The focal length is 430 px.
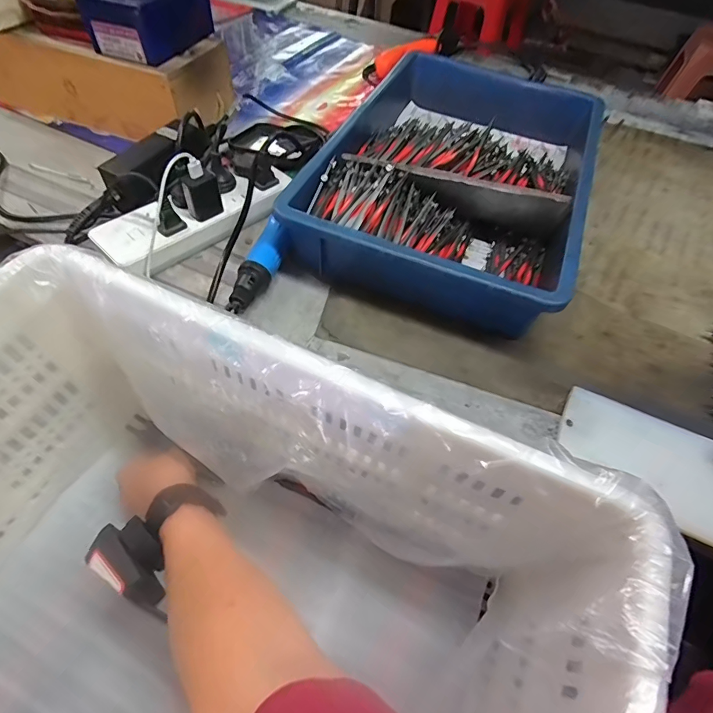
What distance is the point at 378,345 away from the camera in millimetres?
418

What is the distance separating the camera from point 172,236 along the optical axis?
17.70 inches

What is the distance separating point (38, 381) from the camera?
37.7 centimetres

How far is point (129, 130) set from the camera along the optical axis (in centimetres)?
60.7

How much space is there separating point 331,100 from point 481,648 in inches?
30.74

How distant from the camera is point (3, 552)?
0.403m

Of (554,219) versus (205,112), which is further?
(205,112)

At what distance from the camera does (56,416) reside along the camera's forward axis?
16.12 inches

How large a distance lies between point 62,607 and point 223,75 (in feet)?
2.210

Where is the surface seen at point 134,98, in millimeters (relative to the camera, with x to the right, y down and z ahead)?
(-284, -331, 550)

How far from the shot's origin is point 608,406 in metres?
0.384

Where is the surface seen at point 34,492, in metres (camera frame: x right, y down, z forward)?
(-0.312, 0.131, 0.415)

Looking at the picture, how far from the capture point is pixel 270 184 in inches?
20.05

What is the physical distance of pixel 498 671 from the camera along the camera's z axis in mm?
321

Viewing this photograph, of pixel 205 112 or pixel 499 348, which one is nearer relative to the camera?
pixel 499 348

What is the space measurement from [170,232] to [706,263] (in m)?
0.637

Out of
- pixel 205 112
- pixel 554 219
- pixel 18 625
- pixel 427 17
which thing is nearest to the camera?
pixel 18 625

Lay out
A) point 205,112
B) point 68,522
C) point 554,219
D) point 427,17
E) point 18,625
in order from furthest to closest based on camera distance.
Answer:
point 427,17 → point 205,112 → point 554,219 → point 68,522 → point 18,625

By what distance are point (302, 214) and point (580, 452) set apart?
0.331 metres

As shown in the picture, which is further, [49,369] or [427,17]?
[427,17]

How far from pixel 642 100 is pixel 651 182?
0.906ft

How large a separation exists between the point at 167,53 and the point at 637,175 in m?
0.664

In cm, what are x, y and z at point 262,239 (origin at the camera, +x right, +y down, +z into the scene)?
(-9.7, -12.1, 44.3)
